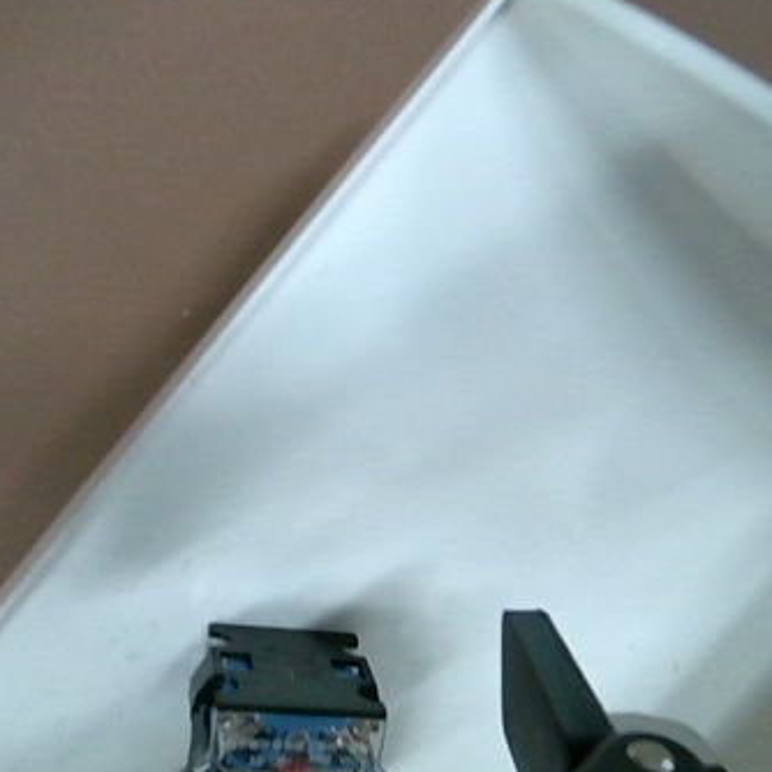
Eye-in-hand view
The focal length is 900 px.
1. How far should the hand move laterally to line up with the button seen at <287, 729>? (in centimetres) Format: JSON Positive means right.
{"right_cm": 0.9}
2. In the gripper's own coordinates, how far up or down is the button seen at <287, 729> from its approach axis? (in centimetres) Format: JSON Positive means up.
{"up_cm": -1.8}
